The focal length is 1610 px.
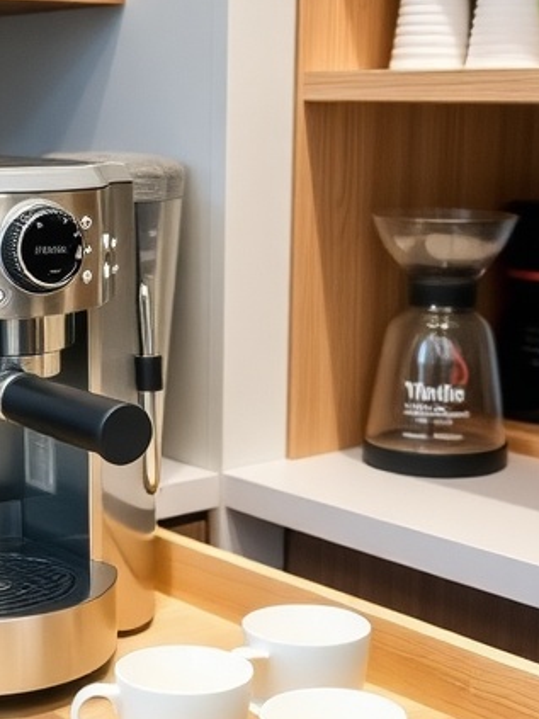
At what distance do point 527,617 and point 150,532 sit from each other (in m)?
0.32

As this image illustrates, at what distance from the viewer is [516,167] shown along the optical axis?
1770mm

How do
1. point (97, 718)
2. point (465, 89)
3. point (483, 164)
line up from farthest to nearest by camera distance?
point (483, 164) → point (465, 89) → point (97, 718)

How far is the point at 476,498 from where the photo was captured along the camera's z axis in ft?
4.88

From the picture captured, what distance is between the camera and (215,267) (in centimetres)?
151

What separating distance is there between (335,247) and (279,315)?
0.09 meters

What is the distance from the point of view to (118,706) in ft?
3.23

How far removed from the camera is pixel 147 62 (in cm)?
157

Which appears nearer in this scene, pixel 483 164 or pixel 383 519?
pixel 383 519

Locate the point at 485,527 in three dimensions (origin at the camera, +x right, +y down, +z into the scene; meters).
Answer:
(0.18, 0.14, 1.39)

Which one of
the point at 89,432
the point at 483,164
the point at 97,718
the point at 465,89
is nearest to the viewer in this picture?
the point at 89,432

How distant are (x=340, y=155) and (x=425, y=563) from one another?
17.2 inches

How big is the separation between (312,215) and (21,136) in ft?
1.25

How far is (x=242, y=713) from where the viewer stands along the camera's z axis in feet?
3.25

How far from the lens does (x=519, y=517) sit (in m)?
1.42

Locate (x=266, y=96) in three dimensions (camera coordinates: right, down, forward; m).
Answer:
(0.00, -0.24, 1.51)

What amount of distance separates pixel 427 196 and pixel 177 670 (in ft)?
2.57

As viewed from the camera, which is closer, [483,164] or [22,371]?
[22,371]

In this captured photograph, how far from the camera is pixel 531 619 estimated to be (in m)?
1.32

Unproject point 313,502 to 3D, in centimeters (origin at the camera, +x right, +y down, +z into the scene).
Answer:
(4, 13, 145)

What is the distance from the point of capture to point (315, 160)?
1.57 meters

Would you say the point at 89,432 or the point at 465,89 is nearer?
the point at 89,432

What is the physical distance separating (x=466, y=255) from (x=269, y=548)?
1.12 ft
